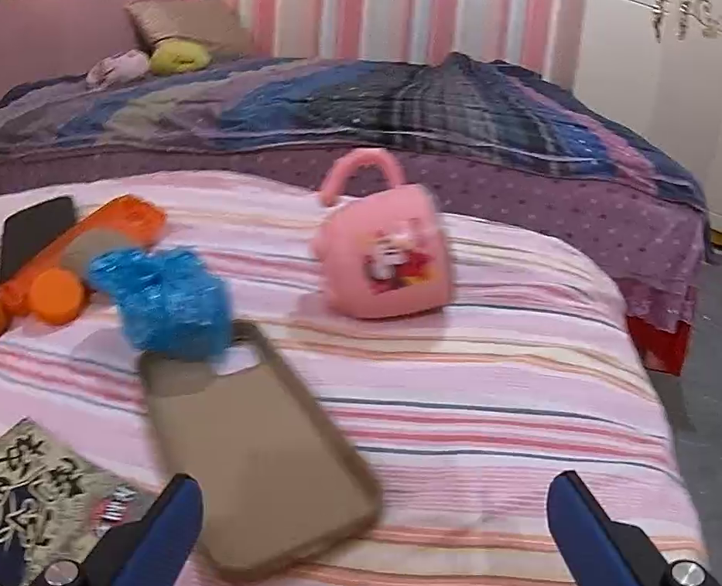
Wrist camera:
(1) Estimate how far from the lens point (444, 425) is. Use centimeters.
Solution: 21.4 centimeters.
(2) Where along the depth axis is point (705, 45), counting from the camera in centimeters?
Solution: 157.0 centimeters.
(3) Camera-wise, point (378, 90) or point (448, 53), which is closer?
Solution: Point (378, 90).
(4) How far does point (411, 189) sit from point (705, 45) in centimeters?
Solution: 232.4 centimeters.
